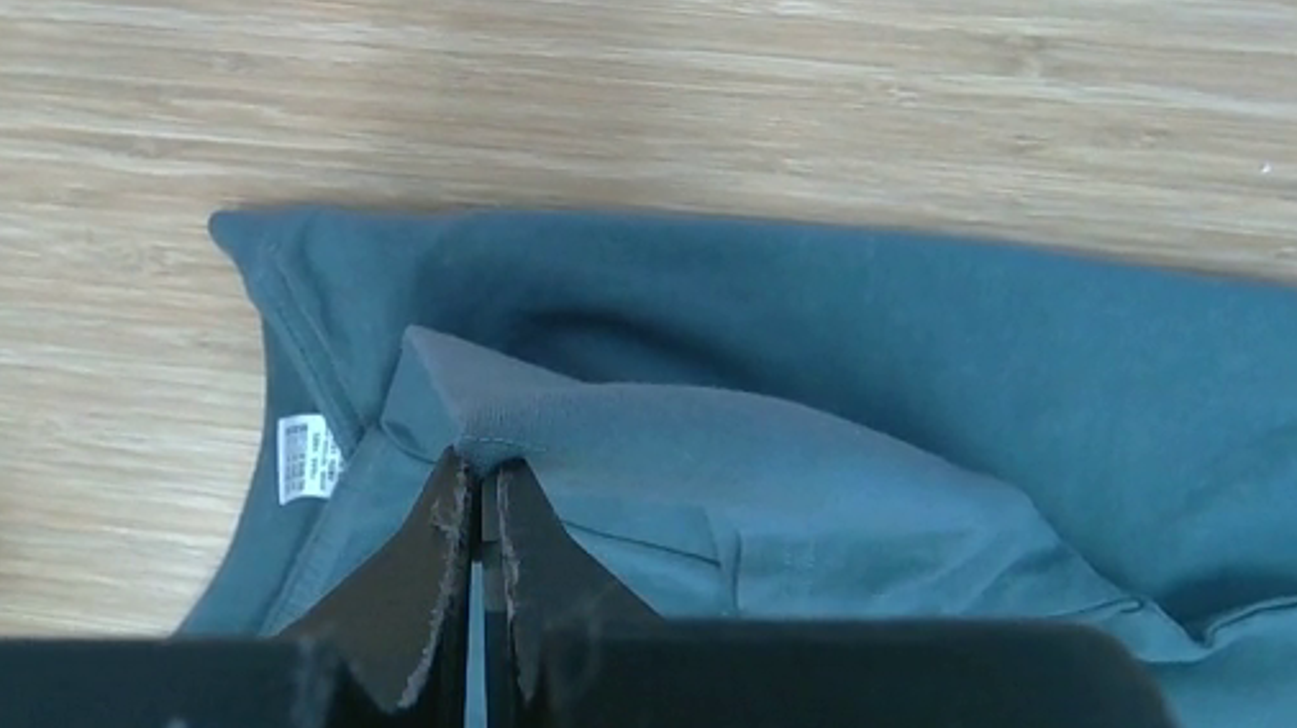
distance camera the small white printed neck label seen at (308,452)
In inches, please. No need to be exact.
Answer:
It's roughly 12 in from the lens.
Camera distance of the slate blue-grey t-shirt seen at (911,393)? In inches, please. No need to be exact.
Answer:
I'd estimate 12 in.
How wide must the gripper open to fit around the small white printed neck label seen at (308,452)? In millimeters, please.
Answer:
Probably around 19 mm.
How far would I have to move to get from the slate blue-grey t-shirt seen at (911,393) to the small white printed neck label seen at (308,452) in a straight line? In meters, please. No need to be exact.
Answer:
0.18 m
